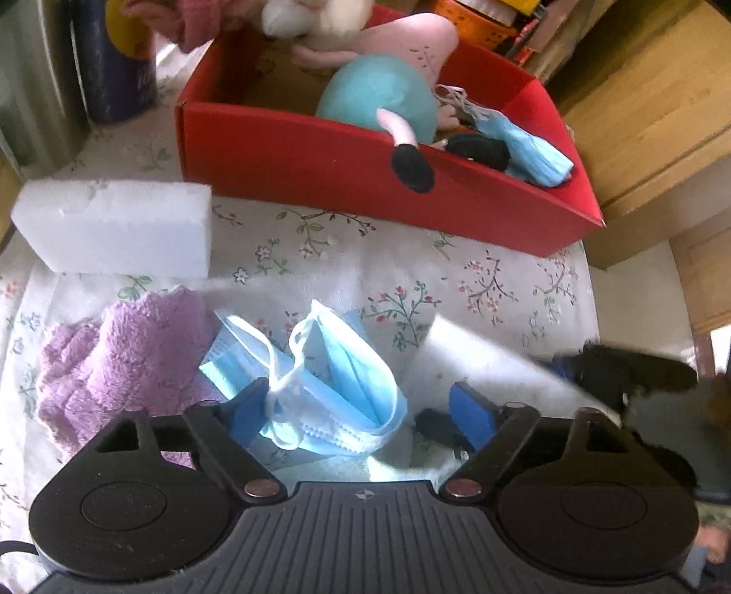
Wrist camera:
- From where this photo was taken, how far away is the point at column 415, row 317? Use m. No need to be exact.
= 0.20
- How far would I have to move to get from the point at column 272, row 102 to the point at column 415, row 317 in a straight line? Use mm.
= 182
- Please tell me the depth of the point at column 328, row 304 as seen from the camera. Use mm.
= 185
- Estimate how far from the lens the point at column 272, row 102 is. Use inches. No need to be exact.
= 8
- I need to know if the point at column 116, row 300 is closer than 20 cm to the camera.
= Yes.
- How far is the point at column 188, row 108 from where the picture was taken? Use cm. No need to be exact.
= 11
